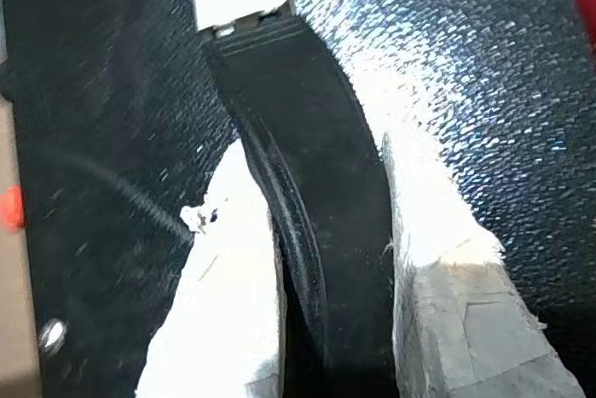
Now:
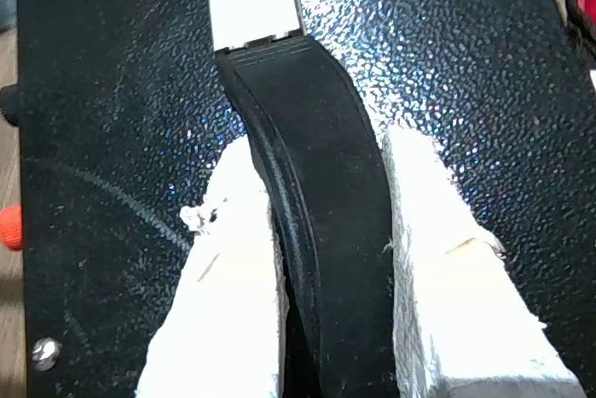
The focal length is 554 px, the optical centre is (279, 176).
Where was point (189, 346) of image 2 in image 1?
on the gripper
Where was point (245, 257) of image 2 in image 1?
on the gripper
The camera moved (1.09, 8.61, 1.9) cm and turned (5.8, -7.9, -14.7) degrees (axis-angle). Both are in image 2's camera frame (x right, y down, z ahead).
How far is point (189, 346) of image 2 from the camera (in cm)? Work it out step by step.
Match in image 1: it moves with the camera, so can't triangulate
Estimated depth ≈ 8.0 cm
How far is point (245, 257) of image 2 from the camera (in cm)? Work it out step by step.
Match in image 1: it moves with the camera, so can't triangulate
Estimated depth ≈ 9.2 cm
